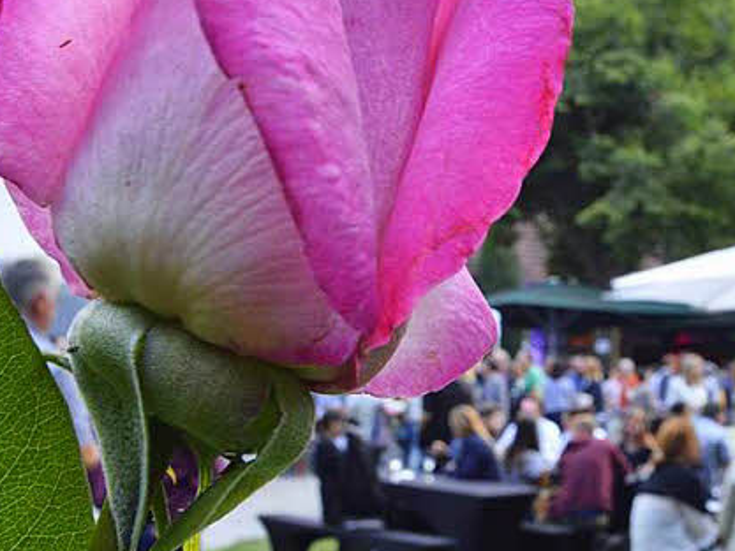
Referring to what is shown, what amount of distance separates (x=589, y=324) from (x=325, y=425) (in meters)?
12.7

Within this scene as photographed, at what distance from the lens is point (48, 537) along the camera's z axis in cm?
28

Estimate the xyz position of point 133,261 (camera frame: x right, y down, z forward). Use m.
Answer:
(-0.05, 0.00, 0.29)

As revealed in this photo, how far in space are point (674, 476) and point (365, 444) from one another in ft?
11.9

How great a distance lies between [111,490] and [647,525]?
7.24 metres

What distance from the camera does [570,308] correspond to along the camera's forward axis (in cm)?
2030

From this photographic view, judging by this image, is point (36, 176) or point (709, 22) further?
point (709, 22)

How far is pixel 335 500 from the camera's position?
10.3 metres

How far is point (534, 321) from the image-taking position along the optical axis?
861 inches

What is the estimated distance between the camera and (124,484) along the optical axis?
0.27 metres

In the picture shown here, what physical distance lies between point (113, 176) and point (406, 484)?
9.62 meters

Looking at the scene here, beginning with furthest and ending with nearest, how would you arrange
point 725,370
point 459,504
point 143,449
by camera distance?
point 725,370 > point 459,504 > point 143,449

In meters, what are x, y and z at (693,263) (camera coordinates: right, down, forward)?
(2.82, -0.11, 11.00)

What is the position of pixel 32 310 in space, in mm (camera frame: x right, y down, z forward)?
(-741, 84, 3054)

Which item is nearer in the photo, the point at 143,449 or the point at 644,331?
the point at 143,449

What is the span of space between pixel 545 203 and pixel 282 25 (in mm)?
23860

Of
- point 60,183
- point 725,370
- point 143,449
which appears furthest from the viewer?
point 725,370

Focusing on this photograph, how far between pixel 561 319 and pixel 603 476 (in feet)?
40.0

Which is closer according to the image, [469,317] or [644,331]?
[469,317]

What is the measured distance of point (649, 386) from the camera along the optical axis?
48.6 feet

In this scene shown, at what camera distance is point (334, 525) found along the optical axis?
984 centimetres

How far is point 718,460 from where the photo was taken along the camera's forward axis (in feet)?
34.8

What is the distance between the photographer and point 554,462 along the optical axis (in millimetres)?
11800
